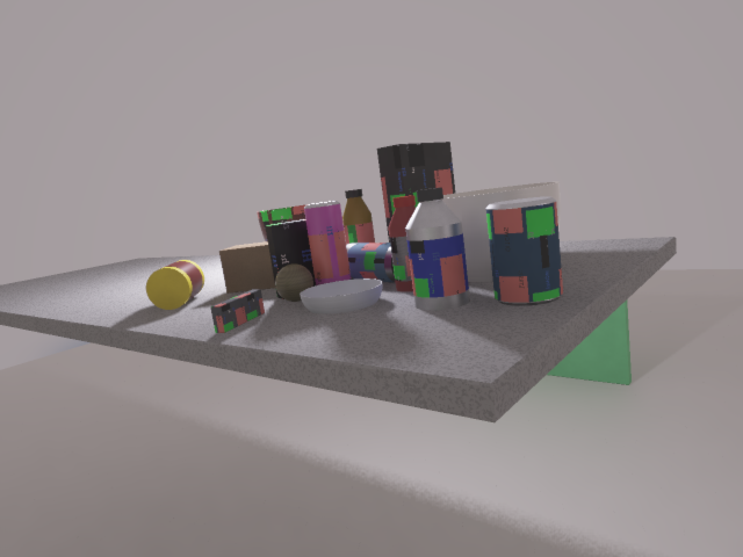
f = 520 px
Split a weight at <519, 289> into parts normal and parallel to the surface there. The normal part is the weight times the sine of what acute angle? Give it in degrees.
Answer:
0
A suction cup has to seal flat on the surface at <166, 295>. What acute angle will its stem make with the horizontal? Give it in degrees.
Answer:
0
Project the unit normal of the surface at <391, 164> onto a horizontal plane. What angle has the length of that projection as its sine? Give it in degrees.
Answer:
90
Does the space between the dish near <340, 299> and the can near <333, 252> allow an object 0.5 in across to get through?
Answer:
yes
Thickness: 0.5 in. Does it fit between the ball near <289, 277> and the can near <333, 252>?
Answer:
no
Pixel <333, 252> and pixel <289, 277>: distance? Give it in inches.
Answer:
2.9
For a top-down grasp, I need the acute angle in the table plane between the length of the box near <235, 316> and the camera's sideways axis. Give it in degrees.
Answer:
70
